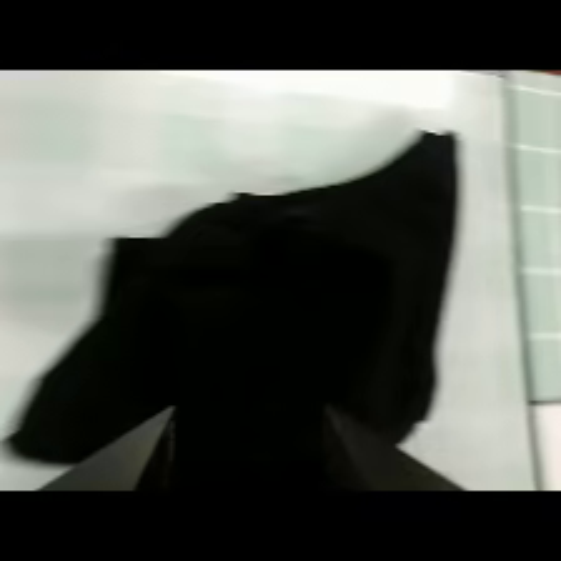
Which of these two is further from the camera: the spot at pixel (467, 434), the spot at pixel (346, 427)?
The spot at pixel (467, 434).
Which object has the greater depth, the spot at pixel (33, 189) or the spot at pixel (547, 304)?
The spot at pixel (547, 304).
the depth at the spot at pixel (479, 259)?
Approx. 413 mm.
